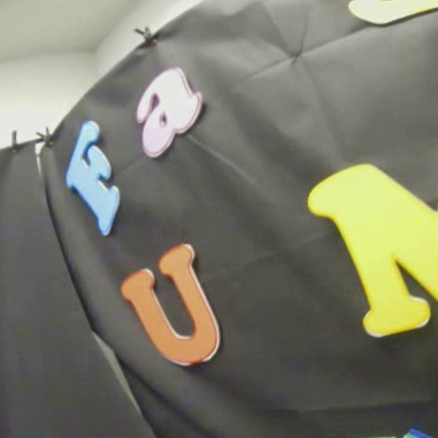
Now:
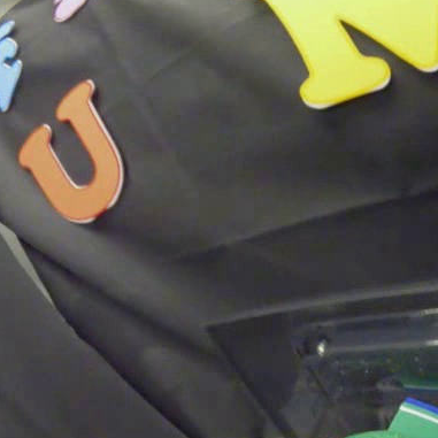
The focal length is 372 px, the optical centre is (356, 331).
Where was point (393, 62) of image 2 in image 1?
[432, 303]
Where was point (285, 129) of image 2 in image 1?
[351, 341]
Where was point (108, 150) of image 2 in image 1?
[207, 316]
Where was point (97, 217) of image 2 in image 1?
[193, 364]
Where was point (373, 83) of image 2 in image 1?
[416, 321]
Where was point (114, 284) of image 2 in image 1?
[199, 413]
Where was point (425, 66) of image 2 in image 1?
out of view
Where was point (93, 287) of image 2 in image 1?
[179, 410]
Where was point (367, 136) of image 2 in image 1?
[412, 355]
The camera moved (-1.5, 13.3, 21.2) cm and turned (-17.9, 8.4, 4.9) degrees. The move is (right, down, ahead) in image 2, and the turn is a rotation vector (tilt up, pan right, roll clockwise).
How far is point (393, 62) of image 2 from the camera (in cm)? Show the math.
Same point in image 1: (432, 303)
Lens distortion: too large to triangulate
Estimated depth ≈ 32.8 cm
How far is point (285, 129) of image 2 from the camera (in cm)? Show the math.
Same point in image 1: (351, 341)
Lens distortion: too large to triangulate
Estimated depth ≈ 42.2 cm
